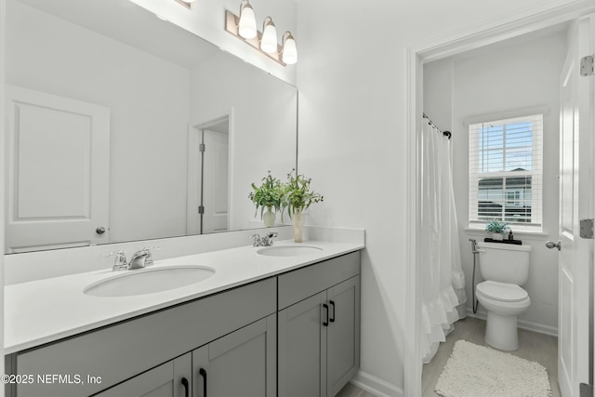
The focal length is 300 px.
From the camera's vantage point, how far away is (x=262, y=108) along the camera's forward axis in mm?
2059

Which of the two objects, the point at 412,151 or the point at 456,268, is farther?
the point at 456,268

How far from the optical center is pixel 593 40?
51.2 inches

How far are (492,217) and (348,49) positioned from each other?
2258 mm

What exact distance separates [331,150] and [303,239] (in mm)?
660

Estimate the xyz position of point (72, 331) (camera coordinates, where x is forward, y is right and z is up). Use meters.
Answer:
(0.69, -0.52, -0.31)

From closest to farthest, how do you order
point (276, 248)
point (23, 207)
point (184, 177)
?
point (23, 207) < point (184, 177) < point (276, 248)

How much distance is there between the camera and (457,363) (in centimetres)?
213

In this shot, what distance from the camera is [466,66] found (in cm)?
304

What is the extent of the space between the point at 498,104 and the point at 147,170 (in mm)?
3126

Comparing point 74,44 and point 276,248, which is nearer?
point 74,44

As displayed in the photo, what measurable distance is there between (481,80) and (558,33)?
2.07 ft

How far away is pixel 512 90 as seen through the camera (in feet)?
9.23

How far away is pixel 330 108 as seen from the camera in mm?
2045

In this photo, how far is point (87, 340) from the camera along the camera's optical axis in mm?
729

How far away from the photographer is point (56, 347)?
0.68 meters

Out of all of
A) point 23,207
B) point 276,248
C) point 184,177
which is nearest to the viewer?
point 23,207

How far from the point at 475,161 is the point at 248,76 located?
249cm

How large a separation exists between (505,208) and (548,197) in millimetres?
366

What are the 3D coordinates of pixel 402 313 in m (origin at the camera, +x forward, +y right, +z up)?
(1.74, 0.61, -0.67)

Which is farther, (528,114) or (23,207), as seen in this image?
(528,114)

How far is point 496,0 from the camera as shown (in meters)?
1.46

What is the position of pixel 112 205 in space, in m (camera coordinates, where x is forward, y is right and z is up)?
(1.28, -0.79, -0.03)
